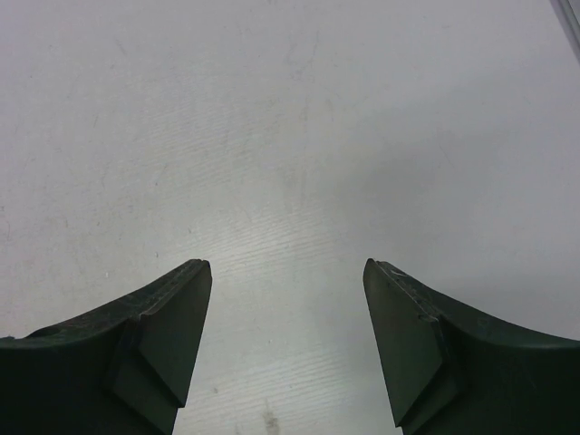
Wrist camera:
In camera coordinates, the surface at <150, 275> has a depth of 323 millimeters.
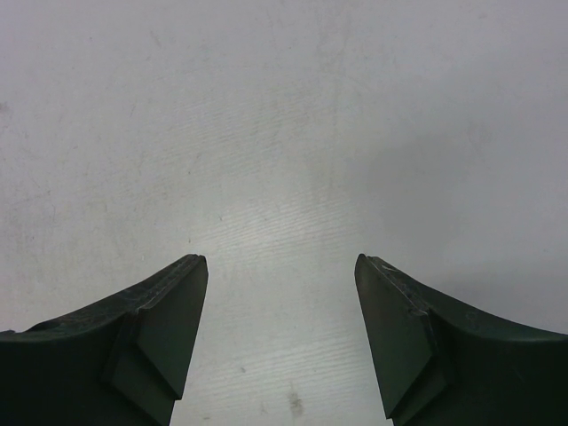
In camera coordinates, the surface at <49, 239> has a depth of 374 millimeters.
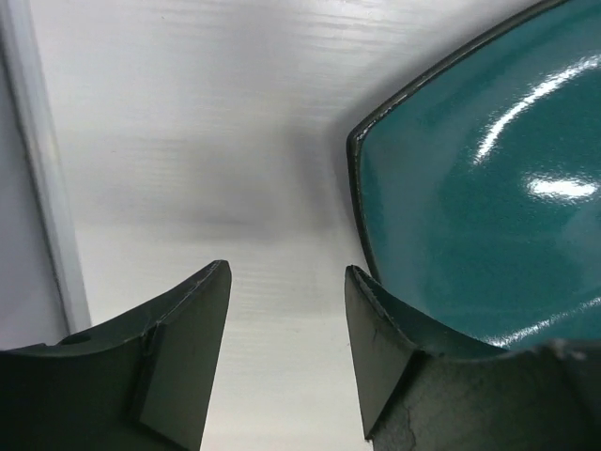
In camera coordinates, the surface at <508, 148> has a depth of 144 millimeters.
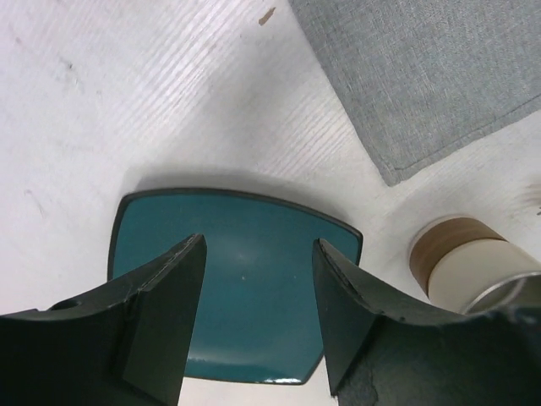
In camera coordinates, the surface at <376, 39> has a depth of 204 millimeters.
